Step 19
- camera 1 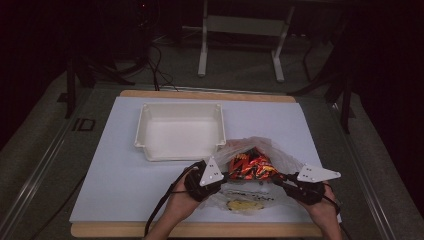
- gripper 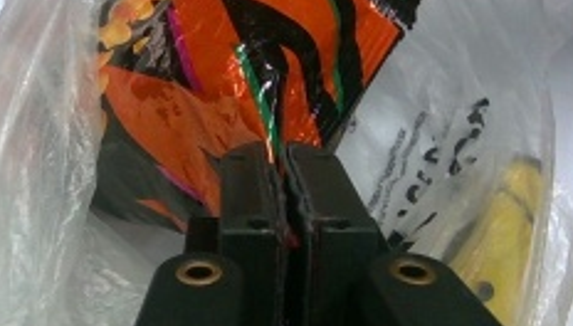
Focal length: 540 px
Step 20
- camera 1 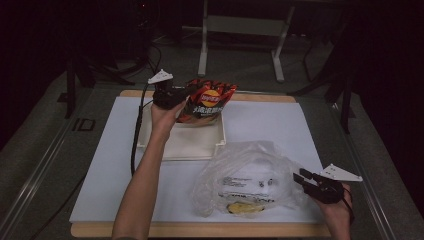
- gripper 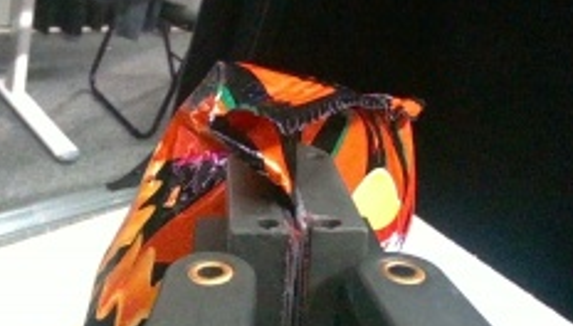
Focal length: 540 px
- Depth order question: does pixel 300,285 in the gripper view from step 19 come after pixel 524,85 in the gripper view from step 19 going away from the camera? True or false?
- false
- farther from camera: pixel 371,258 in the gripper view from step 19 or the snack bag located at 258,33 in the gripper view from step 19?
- The snack bag located at 258,33 in the gripper view from step 19, I'd say.
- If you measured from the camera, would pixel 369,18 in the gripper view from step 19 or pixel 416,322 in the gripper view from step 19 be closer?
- Pixel 416,322 in the gripper view from step 19 sits closer.
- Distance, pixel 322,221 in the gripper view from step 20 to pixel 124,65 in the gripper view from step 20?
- My estimate is 216.4 centimeters.
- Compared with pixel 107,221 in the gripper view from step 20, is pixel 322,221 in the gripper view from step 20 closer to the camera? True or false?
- true
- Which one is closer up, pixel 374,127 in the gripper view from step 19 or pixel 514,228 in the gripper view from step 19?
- The closer one is pixel 514,228 in the gripper view from step 19.
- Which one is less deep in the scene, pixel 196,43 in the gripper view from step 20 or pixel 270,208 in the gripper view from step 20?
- Pixel 270,208 in the gripper view from step 20, by the look of it.
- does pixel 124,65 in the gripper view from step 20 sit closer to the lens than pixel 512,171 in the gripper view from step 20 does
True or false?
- false
